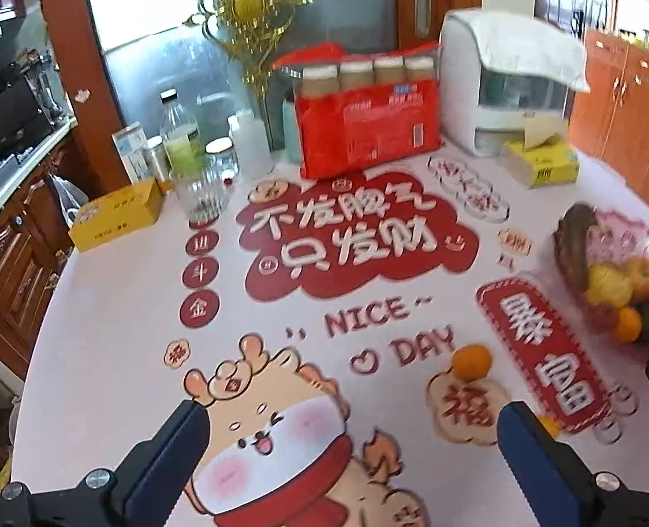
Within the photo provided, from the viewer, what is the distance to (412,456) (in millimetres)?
270

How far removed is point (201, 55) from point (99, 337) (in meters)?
0.546

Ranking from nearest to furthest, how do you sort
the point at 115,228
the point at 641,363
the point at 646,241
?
the point at 641,363, the point at 646,241, the point at 115,228

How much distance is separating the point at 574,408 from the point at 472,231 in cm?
28.5

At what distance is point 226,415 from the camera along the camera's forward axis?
319 mm

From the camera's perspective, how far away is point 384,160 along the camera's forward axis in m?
0.627

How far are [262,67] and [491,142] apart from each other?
47.7 centimetres

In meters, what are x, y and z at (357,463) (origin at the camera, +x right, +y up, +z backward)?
(0.027, -0.172, -0.272)

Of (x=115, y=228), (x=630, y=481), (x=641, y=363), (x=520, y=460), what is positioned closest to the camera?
(x=520, y=460)

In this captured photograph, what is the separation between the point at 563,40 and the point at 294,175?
0.619 metres

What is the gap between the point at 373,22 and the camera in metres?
0.618

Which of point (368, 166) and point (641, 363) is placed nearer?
point (641, 363)

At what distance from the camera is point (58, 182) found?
4.751 ft

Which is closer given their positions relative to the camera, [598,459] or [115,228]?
[598,459]

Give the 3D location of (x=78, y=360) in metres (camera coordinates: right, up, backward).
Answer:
(-0.338, -0.119, -0.386)

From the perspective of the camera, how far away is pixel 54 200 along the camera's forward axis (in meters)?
1.438

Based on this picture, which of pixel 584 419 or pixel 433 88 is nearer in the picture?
pixel 584 419

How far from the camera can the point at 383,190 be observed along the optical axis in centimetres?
57.6

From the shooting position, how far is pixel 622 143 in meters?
1.452

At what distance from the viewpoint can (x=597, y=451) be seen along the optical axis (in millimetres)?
232

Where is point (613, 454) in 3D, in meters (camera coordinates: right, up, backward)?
(0.285, -0.180, -0.224)

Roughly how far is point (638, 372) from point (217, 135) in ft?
2.559

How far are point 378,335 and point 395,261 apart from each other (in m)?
0.118
